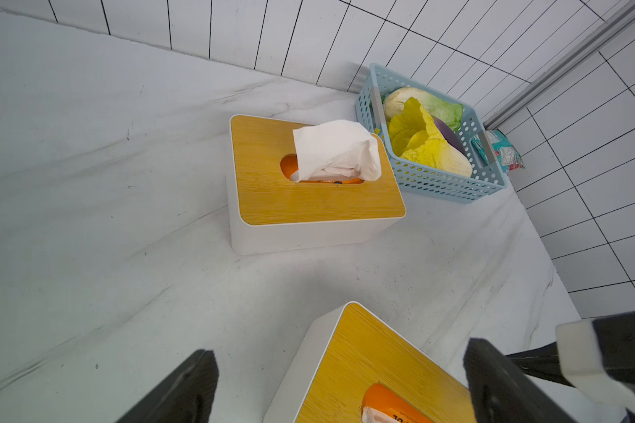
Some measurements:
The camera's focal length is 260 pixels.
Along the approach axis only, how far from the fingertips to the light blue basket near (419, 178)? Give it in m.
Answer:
0.365 m
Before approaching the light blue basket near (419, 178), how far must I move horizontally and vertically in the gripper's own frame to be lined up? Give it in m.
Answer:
Right by 0.162 m and down by 0.066 m
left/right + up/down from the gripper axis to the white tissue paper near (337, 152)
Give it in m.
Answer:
Right by 0.012 m and up by 0.020 m
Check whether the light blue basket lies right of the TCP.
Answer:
Yep
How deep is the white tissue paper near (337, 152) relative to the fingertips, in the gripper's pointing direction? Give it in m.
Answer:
0.196 m
